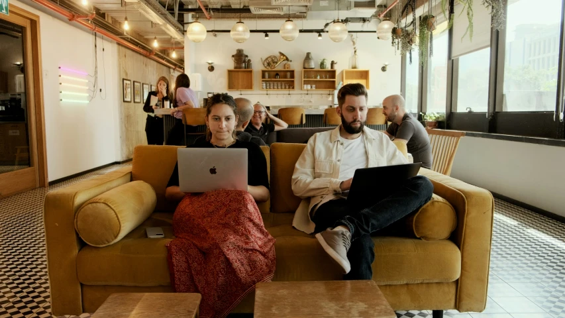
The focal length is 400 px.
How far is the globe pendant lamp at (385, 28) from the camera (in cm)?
641.8
